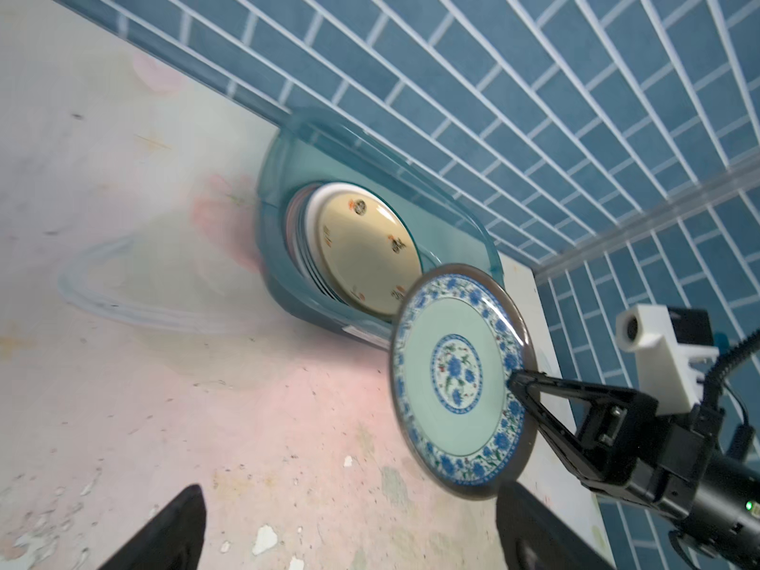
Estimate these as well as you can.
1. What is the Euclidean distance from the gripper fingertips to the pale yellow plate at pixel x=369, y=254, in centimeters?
31.7
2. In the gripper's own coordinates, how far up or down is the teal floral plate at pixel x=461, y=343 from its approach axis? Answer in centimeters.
down by 5.0
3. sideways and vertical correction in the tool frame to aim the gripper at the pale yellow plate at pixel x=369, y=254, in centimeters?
right by 2.2; down by 3.7
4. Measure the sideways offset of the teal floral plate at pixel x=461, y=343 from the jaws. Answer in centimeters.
right by 8.6
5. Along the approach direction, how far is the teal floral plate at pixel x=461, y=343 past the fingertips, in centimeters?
14.8
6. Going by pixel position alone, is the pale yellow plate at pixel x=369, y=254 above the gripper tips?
yes
